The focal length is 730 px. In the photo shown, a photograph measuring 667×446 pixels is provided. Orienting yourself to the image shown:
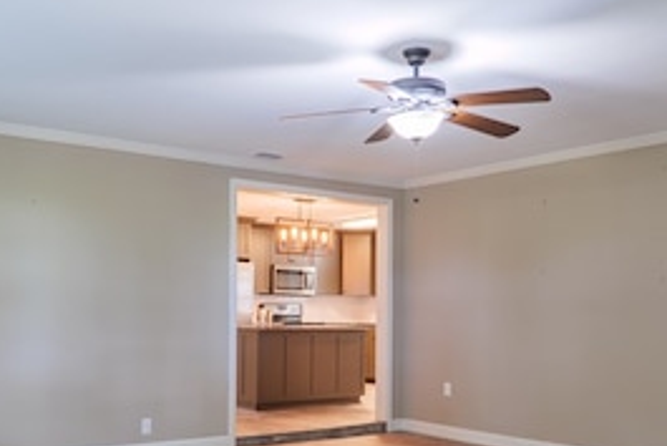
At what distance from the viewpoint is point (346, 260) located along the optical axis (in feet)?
38.0

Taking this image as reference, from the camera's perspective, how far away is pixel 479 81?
169 inches

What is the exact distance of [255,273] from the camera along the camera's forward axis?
34.1 feet

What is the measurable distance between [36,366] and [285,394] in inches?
145

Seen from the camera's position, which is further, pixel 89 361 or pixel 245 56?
pixel 89 361

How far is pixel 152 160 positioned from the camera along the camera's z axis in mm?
5789

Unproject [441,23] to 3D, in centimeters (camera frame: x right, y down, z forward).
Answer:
(46, -86, 345)

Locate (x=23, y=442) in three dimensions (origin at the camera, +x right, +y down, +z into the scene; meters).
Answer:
(-2.23, 1.57, 4.91)

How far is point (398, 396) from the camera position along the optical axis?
23.6 ft

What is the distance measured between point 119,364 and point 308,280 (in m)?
5.68

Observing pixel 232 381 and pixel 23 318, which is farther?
pixel 232 381

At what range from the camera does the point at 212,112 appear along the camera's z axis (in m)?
4.83

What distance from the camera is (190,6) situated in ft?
10.6

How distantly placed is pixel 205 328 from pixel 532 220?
288cm

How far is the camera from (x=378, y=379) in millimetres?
7209

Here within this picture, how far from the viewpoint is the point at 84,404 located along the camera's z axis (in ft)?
17.1

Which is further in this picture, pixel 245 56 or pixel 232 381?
pixel 232 381

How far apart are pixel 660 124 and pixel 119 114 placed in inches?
145

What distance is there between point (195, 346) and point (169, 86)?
2373 millimetres

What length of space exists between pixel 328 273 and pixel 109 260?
20.4 feet

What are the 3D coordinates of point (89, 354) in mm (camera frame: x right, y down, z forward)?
(-1854, 990, 5286)

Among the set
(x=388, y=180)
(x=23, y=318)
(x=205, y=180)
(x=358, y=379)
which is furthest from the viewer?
(x=358, y=379)

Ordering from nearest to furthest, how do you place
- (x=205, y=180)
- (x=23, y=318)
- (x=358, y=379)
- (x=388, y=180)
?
(x=23, y=318) → (x=205, y=180) → (x=388, y=180) → (x=358, y=379)
